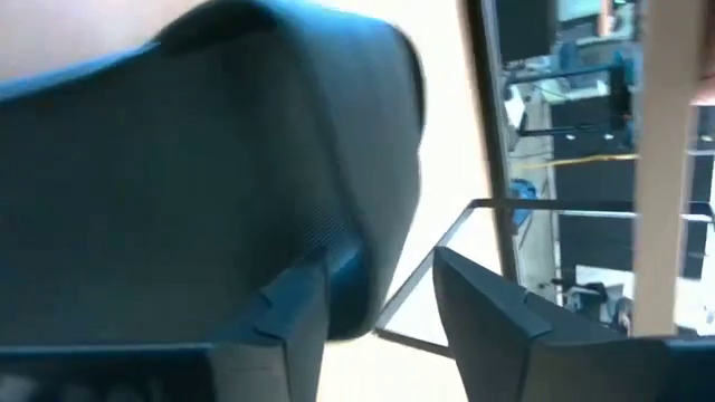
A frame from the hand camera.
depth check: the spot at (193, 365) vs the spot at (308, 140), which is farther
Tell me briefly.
The spot at (308, 140) is further.

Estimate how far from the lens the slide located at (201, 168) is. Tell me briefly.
The depth is 0.111 metres.

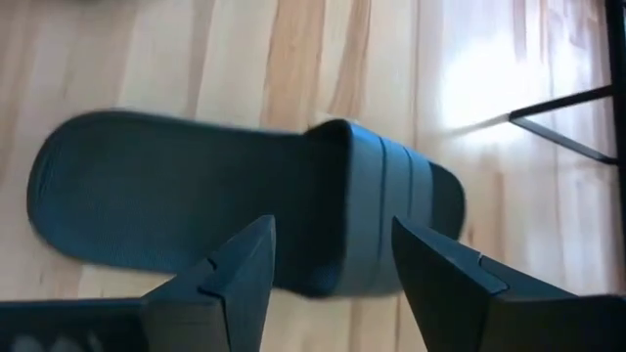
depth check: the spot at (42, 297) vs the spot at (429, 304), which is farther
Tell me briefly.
The spot at (42, 297) is further.

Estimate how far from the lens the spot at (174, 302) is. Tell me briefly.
The depth is 0.039 metres.

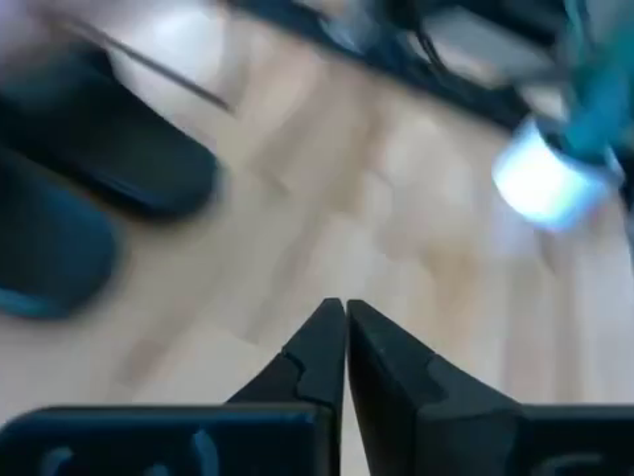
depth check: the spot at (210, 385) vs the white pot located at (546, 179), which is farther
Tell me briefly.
The white pot located at (546, 179) is further.

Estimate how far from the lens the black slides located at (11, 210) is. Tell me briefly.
The depth is 0.286 metres.

